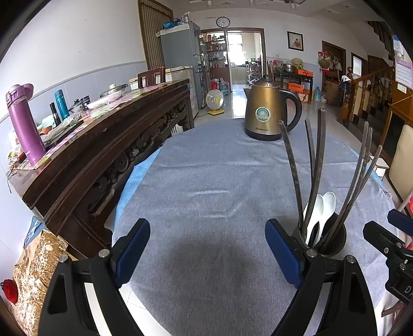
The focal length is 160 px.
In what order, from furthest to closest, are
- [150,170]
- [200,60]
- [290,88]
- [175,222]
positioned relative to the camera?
[290,88] → [200,60] → [150,170] → [175,222]

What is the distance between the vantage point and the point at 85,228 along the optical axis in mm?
275

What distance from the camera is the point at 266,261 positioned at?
0.746 feet

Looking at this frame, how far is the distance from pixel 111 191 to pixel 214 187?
0.28 m

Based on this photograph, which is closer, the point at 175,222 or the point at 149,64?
the point at 175,222

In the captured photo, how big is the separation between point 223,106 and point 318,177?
3.14 metres

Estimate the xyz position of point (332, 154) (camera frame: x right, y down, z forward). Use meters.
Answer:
(0.458, -0.085, 0.433)

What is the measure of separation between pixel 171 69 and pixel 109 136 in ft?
4.85

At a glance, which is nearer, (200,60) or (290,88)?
(200,60)

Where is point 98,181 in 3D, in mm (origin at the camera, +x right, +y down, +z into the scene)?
(-263, 10, 322)

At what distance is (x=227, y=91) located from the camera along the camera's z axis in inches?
145.00

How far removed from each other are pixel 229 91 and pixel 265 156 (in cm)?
402.3

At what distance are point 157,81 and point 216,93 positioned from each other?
1.40m

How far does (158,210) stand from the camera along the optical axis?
33.8 cm

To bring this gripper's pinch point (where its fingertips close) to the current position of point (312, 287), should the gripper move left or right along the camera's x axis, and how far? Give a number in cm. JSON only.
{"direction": "right", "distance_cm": 4.5}

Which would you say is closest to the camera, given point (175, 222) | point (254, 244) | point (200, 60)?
point (254, 244)

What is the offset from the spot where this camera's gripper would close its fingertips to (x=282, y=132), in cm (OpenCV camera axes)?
(7.2, -7.8, 0.3)

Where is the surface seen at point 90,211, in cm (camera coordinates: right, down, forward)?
(-27.3, 8.1, 29.4)

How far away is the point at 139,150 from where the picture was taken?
19.66 inches

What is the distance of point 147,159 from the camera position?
0.50 meters

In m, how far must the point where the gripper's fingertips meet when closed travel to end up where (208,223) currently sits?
0.18

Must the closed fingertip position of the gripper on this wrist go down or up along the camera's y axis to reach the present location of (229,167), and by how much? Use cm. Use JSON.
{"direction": "up", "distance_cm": 6.2}

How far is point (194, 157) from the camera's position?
0.49 metres

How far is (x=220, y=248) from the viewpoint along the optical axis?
0.852 feet

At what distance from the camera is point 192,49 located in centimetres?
209.5

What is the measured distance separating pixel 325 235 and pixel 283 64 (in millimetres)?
4127
